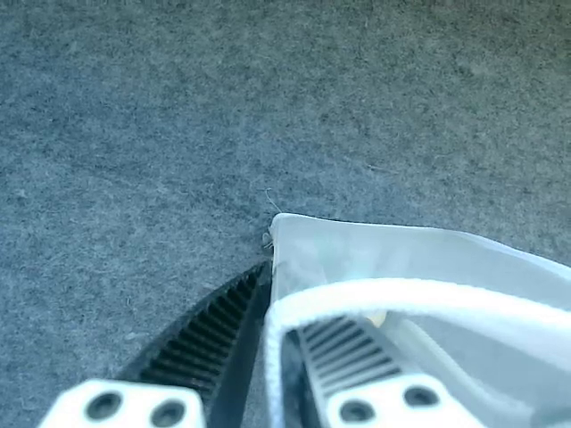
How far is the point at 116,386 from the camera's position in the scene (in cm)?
7.6

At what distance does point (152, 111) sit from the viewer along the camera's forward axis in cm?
23.8

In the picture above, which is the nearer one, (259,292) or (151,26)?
(259,292)

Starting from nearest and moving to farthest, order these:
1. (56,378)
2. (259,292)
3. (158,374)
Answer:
1. (158,374)
2. (259,292)
3. (56,378)

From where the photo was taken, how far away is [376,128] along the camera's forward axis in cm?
25.5

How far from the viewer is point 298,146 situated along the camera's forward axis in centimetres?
24.8

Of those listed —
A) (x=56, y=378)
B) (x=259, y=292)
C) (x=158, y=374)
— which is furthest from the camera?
(x=56, y=378)

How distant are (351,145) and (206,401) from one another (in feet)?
0.653

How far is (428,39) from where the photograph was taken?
0.864ft

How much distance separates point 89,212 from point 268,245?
10.4cm

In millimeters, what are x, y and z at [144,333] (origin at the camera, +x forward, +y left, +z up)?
(231, 78, -72)

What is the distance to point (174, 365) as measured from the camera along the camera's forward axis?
8.8 cm

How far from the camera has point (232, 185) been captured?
0.241 m

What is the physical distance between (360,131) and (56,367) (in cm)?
22.3

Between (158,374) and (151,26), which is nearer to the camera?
(158,374)

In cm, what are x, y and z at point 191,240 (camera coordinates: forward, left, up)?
(23.4, 5.3, -1.9)

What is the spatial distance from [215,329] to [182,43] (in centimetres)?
19.7

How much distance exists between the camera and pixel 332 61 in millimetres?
253

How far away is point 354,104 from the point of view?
25.4 centimetres

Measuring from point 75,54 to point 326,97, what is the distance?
15.1 centimetres

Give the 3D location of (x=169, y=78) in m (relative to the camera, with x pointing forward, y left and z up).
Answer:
(0.241, 0.067, 0.077)

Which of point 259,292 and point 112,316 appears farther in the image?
point 112,316

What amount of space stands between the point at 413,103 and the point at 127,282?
205mm
